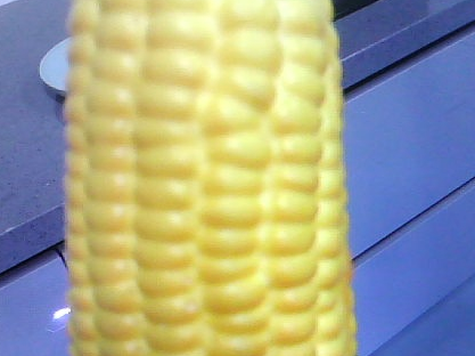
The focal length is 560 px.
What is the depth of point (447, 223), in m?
1.09
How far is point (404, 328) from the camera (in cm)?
125.9
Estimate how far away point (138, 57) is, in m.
0.07
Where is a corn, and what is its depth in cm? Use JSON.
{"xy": [212, 325], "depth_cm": 7.6}
